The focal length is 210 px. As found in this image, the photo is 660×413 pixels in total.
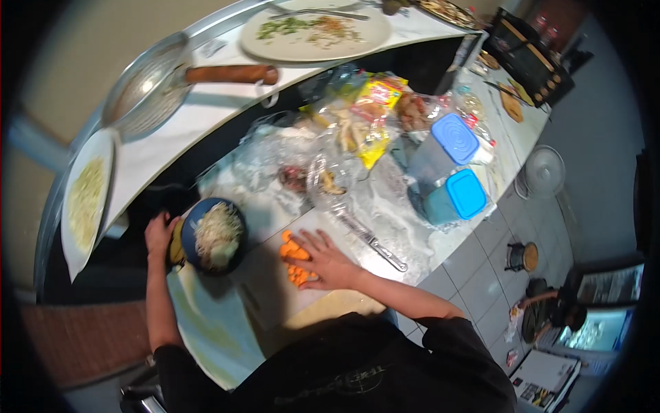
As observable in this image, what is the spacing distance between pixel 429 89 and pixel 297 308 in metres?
0.762

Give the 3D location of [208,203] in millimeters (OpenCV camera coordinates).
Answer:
(-317, -1, 509)

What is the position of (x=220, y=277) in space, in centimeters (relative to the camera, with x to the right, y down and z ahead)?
(-27.3, 18.7, 47.2)

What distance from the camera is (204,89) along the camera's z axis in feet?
0.781

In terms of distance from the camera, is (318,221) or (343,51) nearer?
(343,51)

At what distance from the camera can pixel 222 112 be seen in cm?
22.6

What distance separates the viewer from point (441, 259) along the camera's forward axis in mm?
493

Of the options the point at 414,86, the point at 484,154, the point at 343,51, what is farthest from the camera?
the point at 414,86

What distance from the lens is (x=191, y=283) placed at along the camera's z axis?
472mm

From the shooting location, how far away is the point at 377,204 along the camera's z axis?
53.0 centimetres

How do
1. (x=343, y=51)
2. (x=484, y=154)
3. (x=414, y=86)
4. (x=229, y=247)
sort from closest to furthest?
(x=343, y=51) < (x=229, y=247) < (x=484, y=154) < (x=414, y=86)

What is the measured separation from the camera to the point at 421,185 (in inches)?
21.08

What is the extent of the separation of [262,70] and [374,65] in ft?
2.089

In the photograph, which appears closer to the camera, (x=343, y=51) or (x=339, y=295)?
(x=343, y=51)

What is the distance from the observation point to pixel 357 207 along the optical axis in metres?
0.526

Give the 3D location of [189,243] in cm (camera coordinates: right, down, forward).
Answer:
(-35.9, 10.3, 46.6)

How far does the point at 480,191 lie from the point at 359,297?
0.378m

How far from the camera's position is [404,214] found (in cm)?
52.2

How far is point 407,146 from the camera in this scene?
0.572m

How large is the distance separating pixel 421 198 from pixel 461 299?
127.9 centimetres

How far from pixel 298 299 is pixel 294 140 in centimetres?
38.2

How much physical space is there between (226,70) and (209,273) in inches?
19.23

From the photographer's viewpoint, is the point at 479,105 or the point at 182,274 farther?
the point at 479,105
